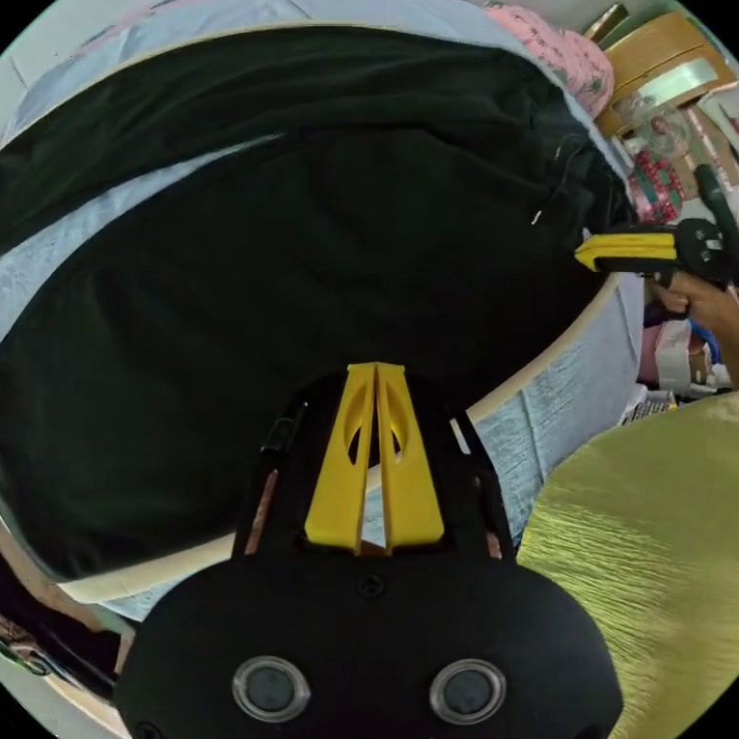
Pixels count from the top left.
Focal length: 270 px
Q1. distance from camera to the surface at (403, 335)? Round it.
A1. Relative to the camera, the surface at (403, 335) sits at a depth of 0.26 meters.

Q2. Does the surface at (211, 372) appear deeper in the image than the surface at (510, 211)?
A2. no

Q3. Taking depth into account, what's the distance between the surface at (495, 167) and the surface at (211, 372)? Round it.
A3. The distance from the surface at (495, 167) to the surface at (211, 372) is 0.42 meters.

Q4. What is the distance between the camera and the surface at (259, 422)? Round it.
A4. From the look of it, the surface at (259, 422) is 0.23 meters from the camera.

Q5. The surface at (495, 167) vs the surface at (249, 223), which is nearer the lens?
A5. The nearer to the camera, of the surface at (495, 167) and the surface at (249, 223), is the surface at (249, 223).

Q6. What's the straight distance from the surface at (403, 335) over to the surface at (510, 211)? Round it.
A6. The distance from the surface at (403, 335) to the surface at (510, 211) is 0.23 meters.

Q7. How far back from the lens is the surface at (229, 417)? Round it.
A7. Measured from the camera, the surface at (229, 417) is 0.22 meters away.

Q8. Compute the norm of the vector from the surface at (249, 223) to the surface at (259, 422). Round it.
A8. The distance from the surface at (249, 223) to the surface at (259, 422) is 0.18 meters.

